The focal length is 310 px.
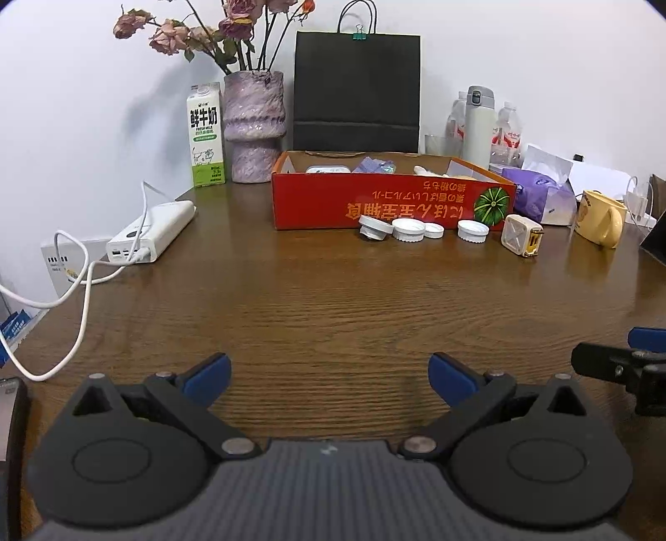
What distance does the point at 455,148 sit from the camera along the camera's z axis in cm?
61.7

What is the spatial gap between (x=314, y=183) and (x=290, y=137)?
36.1cm

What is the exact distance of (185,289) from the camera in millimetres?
258

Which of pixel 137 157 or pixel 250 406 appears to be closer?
pixel 250 406

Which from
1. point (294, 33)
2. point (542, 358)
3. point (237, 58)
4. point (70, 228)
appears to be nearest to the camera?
point (542, 358)

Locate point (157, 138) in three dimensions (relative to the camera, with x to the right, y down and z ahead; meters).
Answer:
(-0.441, -0.357, 0.643)

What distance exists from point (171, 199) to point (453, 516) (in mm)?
853

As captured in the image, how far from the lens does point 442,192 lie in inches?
13.94

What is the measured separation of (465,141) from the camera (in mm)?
568

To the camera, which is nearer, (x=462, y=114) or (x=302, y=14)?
(x=302, y=14)

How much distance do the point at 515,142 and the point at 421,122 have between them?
24.4cm

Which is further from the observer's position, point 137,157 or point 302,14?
point 137,157

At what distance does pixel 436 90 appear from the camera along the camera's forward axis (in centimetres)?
60.4

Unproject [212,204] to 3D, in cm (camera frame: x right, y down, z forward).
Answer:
(-19.8, -12.5, 48.5)

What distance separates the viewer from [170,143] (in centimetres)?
65.3

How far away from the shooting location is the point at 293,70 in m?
0.577

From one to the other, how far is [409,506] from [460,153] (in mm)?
688

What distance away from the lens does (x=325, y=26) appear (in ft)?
1.714

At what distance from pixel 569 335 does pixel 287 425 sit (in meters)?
0.226

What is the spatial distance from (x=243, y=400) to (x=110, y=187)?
855mm

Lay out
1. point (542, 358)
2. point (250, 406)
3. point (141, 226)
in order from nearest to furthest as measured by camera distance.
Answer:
1. point (250, 406)
2. point (542, 358)
3. point (141, 226)

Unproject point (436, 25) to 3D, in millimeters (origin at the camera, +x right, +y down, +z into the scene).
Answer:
(246, -592, 513)

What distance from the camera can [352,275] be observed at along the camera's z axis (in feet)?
0.915
